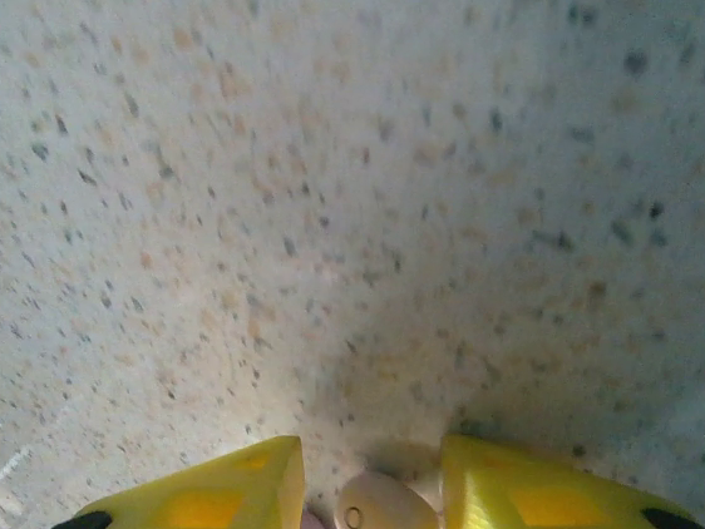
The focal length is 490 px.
<question>From the viewpoint of this shot, is the speckled table at pixel (336, 161) under 0.056 metres away?</question>
<answer>no</answer>
<question>From the point at (74, 214), how far is the speckled table at pixel (336, 161)?</question>
<answer>0.064 metres</answer>
<question>what's the real distance the point at (309, 426) to the point at (34, 277)</question>
<answer>0.078 metres</answer>
<question>Answer this for the image: the point at (74, 214) closer to the camera than the point at (228, 455)?</question>
<answer>no</answer>
<question>What is the distance between the camera and the point at (34, 277)?</question>
<answer>0.121 metres</answer>
